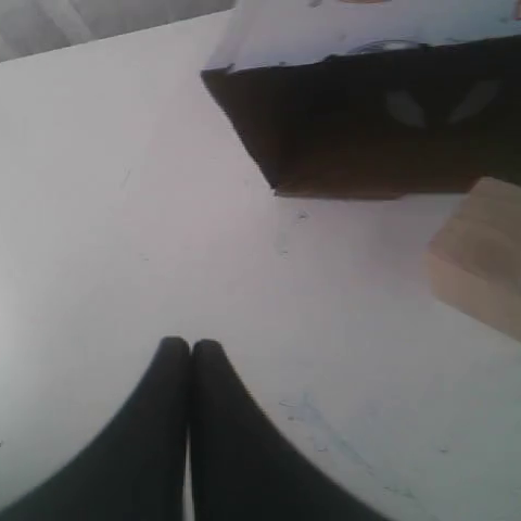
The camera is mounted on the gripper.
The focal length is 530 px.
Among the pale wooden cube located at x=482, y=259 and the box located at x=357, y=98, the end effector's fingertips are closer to the pale wooden cube.
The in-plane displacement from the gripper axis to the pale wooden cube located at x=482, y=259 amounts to 6.3 inches to the right and 1.6 inches down.
